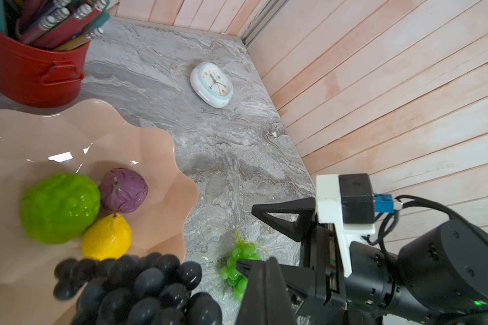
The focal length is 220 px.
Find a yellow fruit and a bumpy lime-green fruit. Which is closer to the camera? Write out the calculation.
Yellow fruit: pixel (106, 238), depth ≈ 25.3 cm
Bumpy lime-green fruit: pixel (59, 207), depth ≈ 22.3 cm
Depths: 22.3 < 25.3
Closer to the camera: bumpy lime-green fruit
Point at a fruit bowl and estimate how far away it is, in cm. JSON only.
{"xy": [18, 147], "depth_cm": 24.3}
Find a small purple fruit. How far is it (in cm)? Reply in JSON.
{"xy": [124, 188], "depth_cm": 28.1}
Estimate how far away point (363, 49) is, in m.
0.607
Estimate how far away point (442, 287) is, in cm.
17.3
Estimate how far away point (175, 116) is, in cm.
44.6
